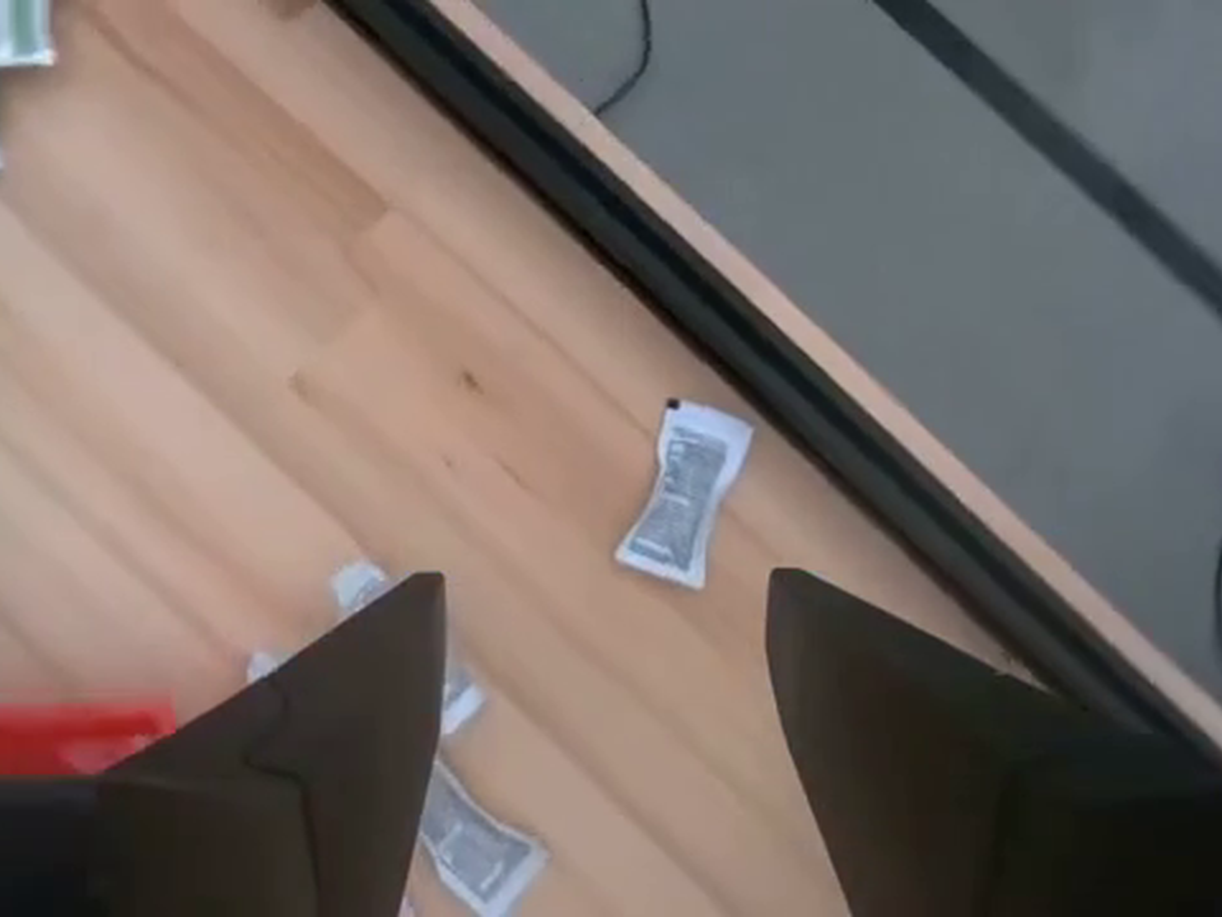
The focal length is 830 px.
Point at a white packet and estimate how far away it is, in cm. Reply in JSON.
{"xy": [703, 444], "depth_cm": 28.8}
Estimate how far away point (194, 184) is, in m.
0.288
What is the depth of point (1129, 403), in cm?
106.9
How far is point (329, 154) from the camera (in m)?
0.295
